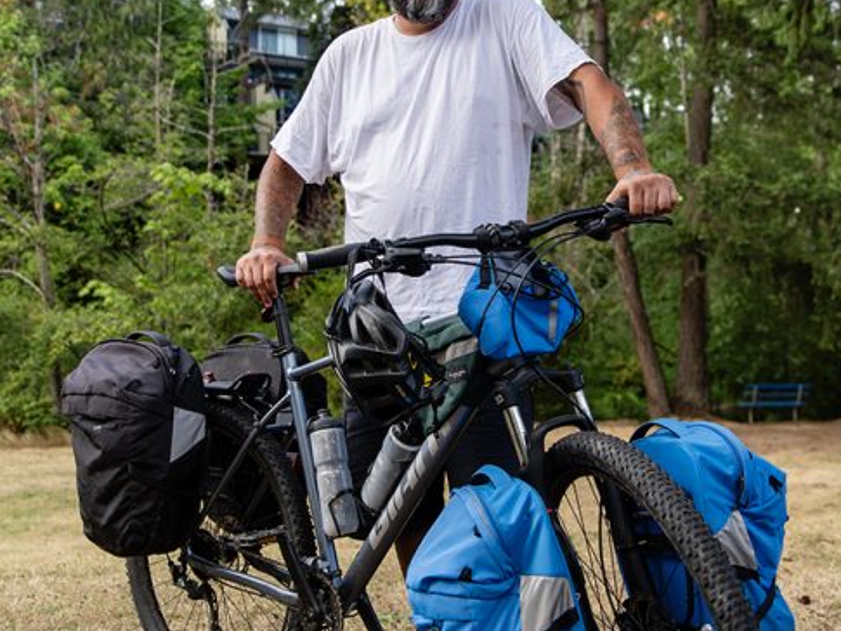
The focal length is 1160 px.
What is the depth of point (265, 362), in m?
3.28
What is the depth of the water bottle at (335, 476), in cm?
277.7
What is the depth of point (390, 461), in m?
2.61
